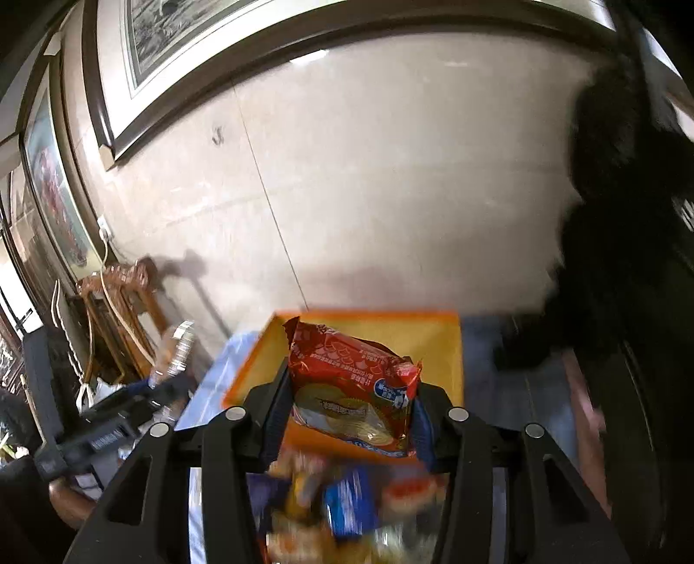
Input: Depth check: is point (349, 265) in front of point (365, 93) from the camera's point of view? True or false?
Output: false
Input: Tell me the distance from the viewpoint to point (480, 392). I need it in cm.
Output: 38.9 centimeters
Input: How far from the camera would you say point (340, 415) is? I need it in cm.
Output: 9.6 centimeters
